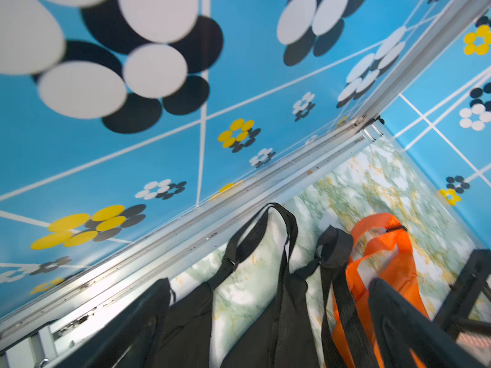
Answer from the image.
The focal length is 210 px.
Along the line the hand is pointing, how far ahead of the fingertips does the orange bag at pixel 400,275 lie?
15.3 centimeters

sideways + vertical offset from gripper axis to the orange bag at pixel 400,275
Right by 20.6 centimeters, down by 18.6 centimeters

